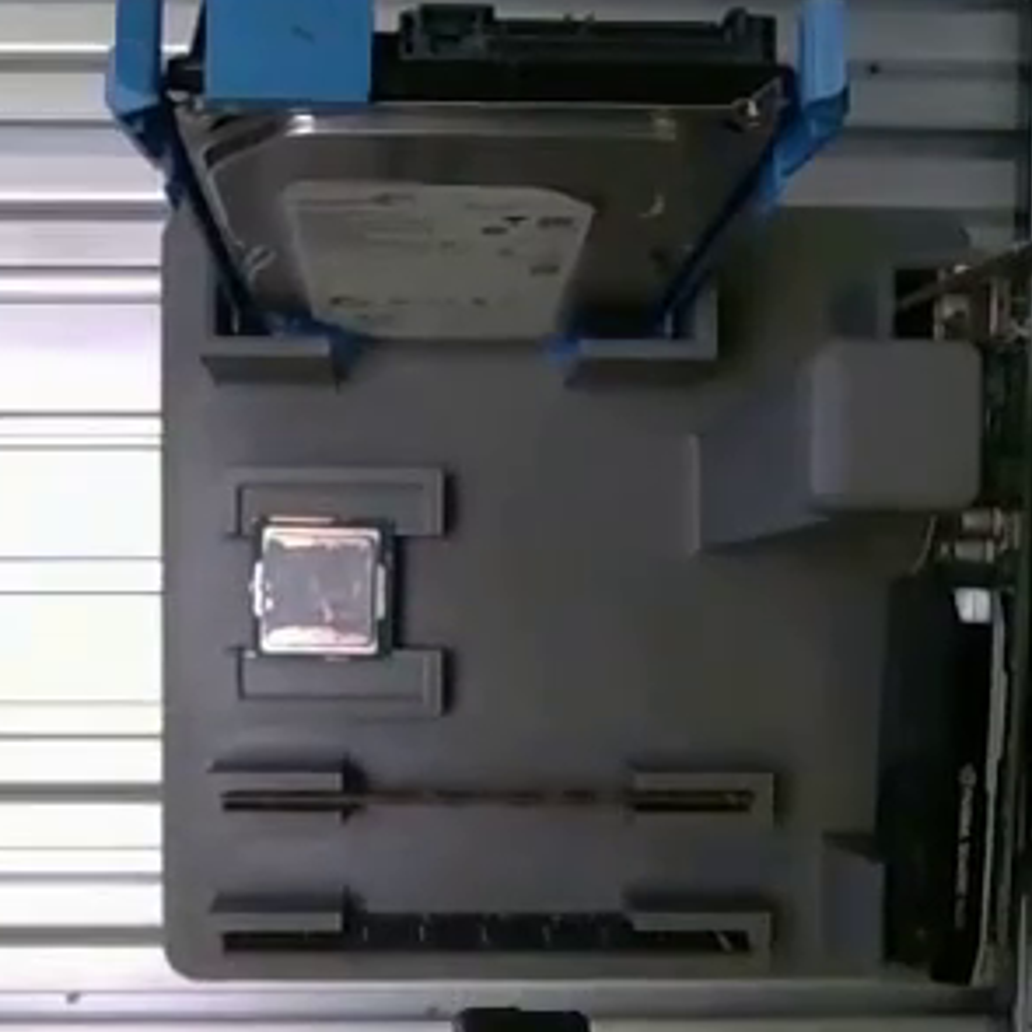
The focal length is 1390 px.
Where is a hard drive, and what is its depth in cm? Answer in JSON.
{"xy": [467, 173], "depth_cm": 24.0}
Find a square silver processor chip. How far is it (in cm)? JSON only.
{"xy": [320, 571], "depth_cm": 35.6}
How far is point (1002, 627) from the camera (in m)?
0.298
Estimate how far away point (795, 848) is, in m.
0.372
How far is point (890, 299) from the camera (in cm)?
33.2
